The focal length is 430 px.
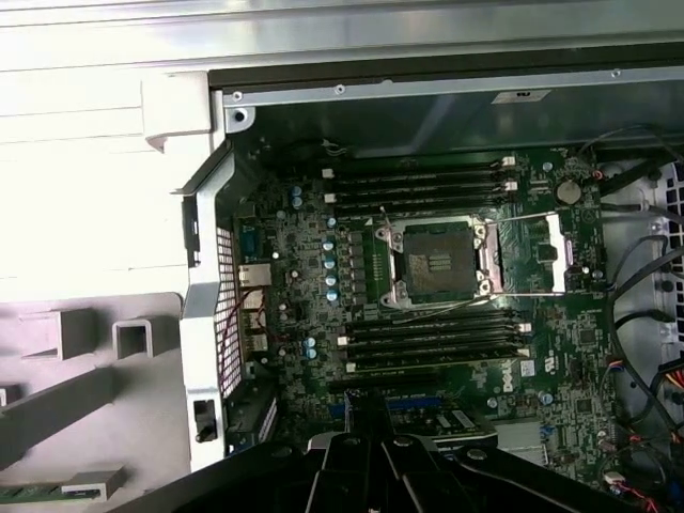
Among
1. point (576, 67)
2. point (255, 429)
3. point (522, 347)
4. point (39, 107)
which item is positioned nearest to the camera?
point (576, 67)

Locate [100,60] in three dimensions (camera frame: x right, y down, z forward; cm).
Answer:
(-21.2, -18.1, 37.1)

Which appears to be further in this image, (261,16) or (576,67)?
(261,16)

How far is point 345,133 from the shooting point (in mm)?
281

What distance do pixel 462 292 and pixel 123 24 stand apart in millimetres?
379

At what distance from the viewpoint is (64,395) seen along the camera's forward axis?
0.979 ft

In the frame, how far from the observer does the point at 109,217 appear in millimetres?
369

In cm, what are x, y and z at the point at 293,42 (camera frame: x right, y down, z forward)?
(-4.1, -19.7, 37.2)

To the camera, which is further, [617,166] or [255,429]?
[617,166]

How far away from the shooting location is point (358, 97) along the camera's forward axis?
0.206m

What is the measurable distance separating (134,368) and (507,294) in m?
0.324

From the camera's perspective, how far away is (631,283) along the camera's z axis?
32.1cm

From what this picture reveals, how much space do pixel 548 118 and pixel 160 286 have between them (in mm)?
329

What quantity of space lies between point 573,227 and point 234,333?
29.1 cm

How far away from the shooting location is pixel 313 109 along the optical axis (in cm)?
22.0

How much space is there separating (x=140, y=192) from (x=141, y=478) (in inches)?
9.73

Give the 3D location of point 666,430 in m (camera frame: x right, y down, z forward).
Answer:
(0.272, 0.138, 0.349)

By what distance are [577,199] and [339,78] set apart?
0.250 m

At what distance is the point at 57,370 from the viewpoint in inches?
14.17

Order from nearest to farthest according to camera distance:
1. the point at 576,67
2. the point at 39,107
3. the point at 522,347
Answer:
the point at 576,67
the point at 522,347
the point at 39,107

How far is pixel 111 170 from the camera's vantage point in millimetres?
370

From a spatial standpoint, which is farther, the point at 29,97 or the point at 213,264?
the point at 29,97

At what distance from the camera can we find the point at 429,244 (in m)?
0.352
